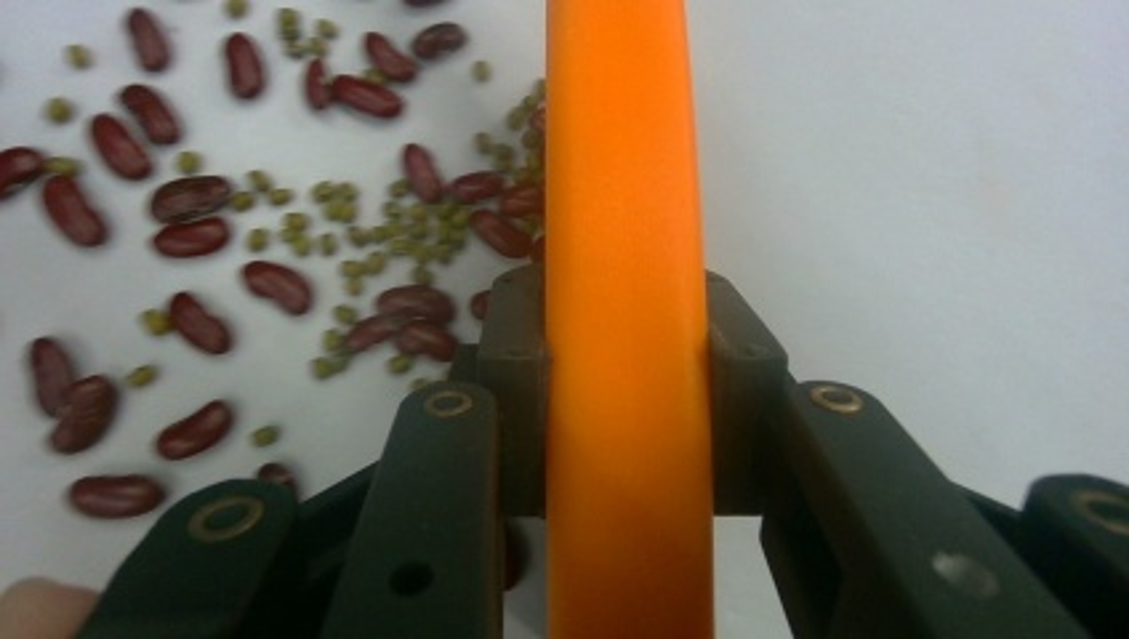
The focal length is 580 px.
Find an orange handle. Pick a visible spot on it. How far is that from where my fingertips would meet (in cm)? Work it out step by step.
Where the fingertips would meet: pixel (609, 352), depth ≈ 11.2 cm
Orange handle: pixel (629, 499), depth ≈ 7.2 cm
Ahead = object depth − fingertip depth = 7.2 − 11.2 = -4.0 cm
Right of the fingertips ≈ -0.1 cm
Down from the fingertips ≈ 1.6 cm
Distance = √(ahead² + right² + down²) = √((-4.0)² + (-0.1)² + 1.6²) = 4.3 cm
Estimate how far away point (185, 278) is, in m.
0.125
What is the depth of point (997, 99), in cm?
19.9
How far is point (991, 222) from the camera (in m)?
0.187
